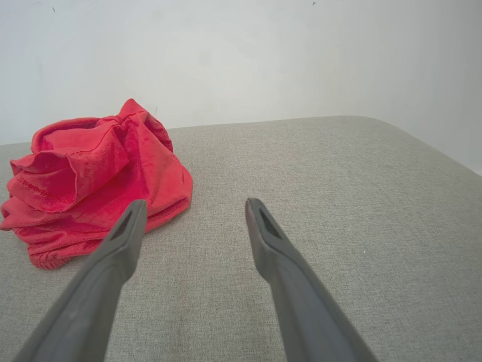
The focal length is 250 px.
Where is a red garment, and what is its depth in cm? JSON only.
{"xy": [102, 162], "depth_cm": 20.1}
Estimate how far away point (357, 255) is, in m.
0.203
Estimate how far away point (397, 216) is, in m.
0.231
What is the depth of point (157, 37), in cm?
54.4
